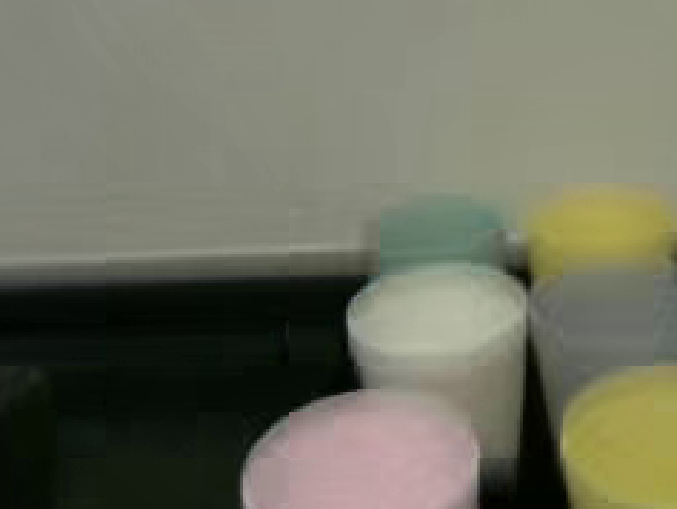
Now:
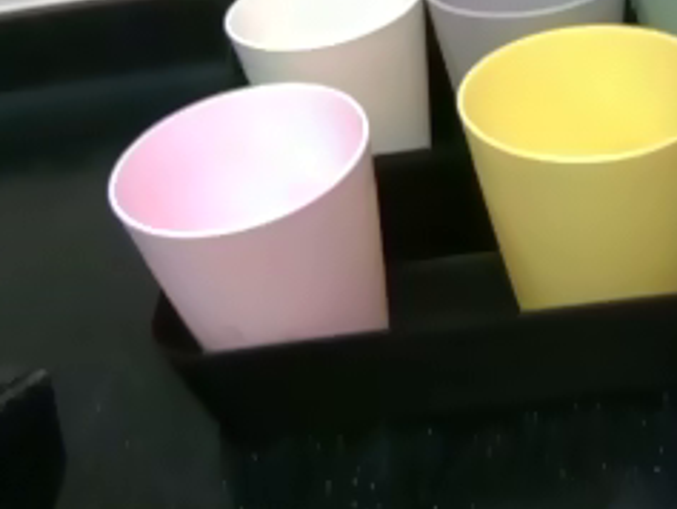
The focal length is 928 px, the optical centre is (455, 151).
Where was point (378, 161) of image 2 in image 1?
[483, 483]
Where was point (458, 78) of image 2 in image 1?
[557, 402]
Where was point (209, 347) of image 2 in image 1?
out of view
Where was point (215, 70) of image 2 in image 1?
[314, 339]
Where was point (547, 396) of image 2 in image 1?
out of view
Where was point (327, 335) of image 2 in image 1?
out of view
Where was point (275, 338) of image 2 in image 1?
out of view
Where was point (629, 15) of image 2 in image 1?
out of view
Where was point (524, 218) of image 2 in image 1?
out of view
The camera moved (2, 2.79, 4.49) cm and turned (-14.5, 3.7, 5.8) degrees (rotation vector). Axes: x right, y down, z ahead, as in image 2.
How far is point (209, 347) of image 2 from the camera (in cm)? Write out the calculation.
In image 1: out of view, so can't triangulate
Depth by eye ≈ 29.2 cm
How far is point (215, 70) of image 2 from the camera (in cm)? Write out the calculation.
In image 1: (314, 339)
Lens distortion: small
Corrected for the turn = (314, 339) rotated by (14.5, -3.7, -5.8) degrees = (263, 119)
Shift in y = 119 − 70 = 49 px
Pixels from centre = 119 − 151 = -32 px
Depth = (focal length × move down − pixels from centre × move ahead) / shift = (928 × 2.79 − (-32) × 4.49) / 49 = (2589.12 − (-143.68)) / 49 = 2732.8 / 49 = 55.8 cm
